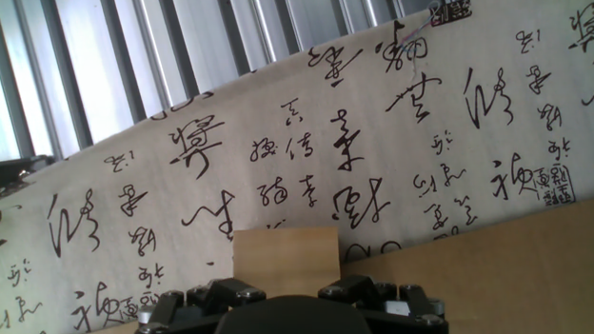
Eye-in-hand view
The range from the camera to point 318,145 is 309 mm.
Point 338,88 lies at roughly 310 mm from the camera.
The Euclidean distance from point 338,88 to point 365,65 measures 25 mm.
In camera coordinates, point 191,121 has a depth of 291 mm.
